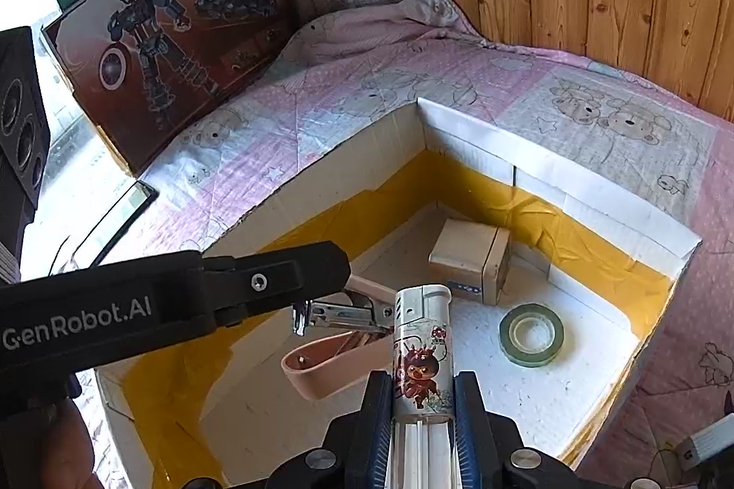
What's the actual width across the cardboard box @ (469, 254)? Use cm.

5 cm

Camera distance of the lighter @ (422, 394)? Use cm.

11 cm

Please report the distance between the lens and the cardboard box @ (469, 254). Use cm.

28 cm

